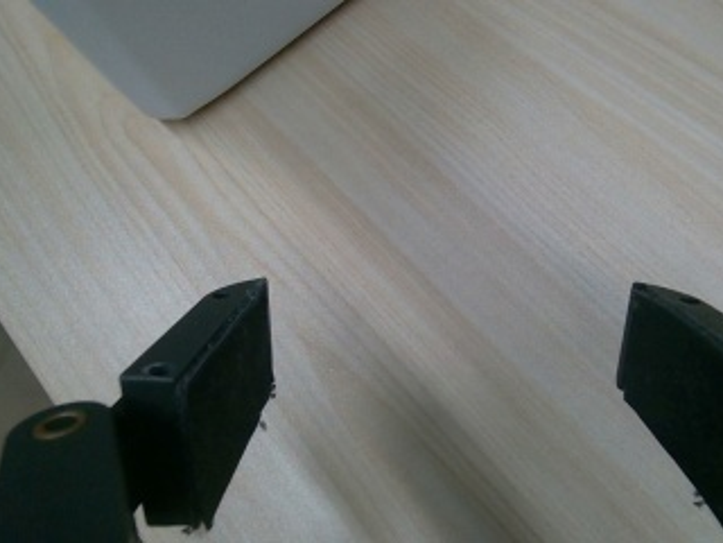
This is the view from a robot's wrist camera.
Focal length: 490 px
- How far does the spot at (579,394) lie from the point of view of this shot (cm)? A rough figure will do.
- The spot at (579,394) sits about 13 cm away.
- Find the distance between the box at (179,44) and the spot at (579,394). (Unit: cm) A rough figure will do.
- The distance is about 15 cm.
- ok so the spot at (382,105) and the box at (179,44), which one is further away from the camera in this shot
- The spot at (382,105), by depth.
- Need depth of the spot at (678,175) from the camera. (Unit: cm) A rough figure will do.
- Maybe 15 cm.
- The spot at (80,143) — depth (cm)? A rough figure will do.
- It's 18 cm away.
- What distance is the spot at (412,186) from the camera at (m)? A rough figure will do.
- Looks like 0.16 m.
